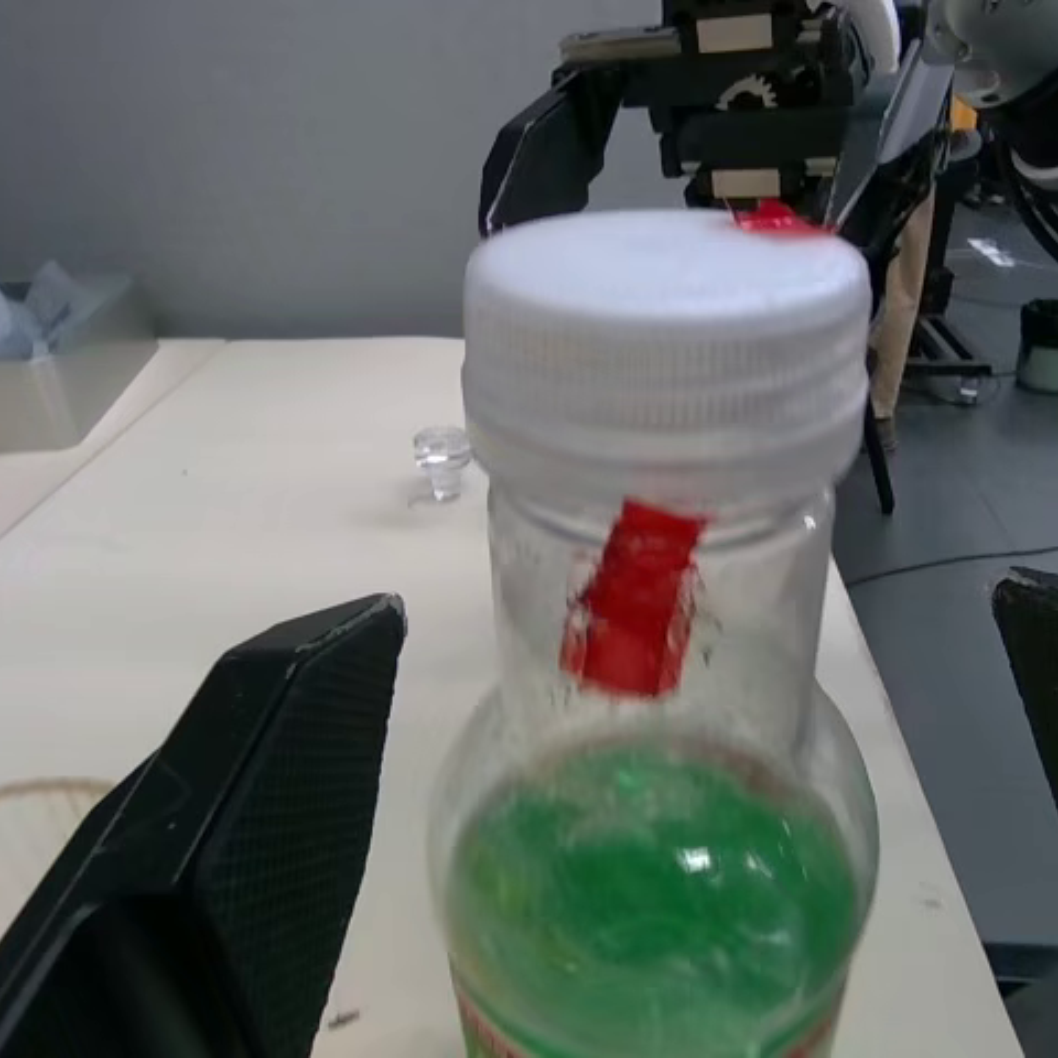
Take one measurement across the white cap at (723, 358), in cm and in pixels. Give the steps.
Physical span ~ 3.2 cm
Opposite edges: (468, 352), (863, 362)
Span in pixels = sqrt((863 - 468)**2 + (362 - 352)**2) = 395 px
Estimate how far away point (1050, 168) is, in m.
0.307
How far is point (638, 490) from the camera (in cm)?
6.8
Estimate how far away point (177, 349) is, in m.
0.634
